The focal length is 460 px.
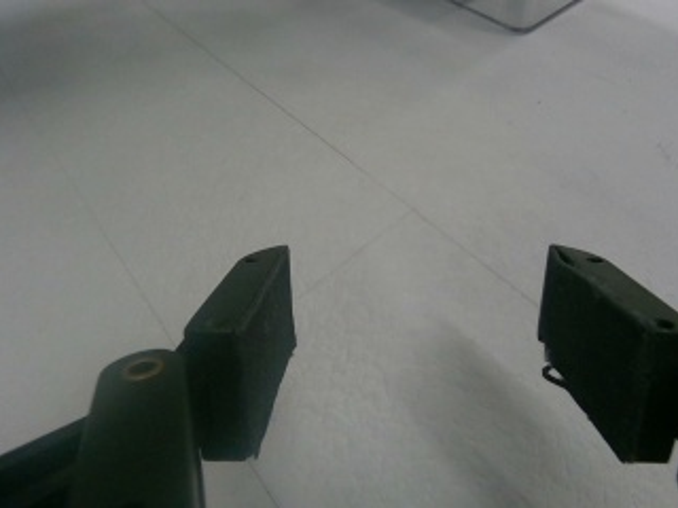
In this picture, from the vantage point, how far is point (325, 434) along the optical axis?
12.9 cm

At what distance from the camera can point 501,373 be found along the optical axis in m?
0.130

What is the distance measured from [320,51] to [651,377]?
0.219m

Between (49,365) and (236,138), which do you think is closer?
(49,365)

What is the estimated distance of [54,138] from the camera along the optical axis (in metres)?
0.230

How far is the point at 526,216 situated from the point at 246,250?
101mm

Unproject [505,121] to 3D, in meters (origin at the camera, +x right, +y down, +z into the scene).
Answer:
(0.070, -0.055, 0.187)

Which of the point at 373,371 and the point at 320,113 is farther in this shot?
the point at 320,113

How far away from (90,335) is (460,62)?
0.631ft

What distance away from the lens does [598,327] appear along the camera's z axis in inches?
2.99

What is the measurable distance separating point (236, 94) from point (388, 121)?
3.14 inches

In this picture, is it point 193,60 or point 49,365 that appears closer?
point 49,365

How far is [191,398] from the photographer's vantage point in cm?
6.3

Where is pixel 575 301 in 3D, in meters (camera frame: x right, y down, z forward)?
(0.044, 0.009, 0.083)

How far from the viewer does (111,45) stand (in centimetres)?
27.5

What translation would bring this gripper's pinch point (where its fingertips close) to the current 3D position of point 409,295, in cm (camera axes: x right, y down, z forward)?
(0.5, 0.7, 3.8)

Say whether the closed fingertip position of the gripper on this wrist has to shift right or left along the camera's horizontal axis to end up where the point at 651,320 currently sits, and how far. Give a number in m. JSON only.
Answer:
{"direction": "right", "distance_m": 0.029}

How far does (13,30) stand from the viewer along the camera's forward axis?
303 millimetres

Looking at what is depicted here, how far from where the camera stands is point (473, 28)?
0.229 metres

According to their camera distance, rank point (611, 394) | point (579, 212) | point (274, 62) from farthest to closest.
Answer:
1. point (274, 62)
2. point (579, 212)
3. point (611, 394)

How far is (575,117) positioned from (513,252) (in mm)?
75

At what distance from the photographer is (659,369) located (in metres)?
0.064

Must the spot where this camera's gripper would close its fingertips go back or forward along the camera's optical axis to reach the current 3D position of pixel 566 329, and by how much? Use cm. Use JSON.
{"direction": "back", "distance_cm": 2.5}

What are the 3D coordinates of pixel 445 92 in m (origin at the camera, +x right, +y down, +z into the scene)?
(0.049, -0.073, 0.204)

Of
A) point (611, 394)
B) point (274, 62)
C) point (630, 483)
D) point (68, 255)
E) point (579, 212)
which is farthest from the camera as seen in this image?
point (274, 62)

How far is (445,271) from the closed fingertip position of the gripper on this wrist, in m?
0.044

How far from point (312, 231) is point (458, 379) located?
75 mm
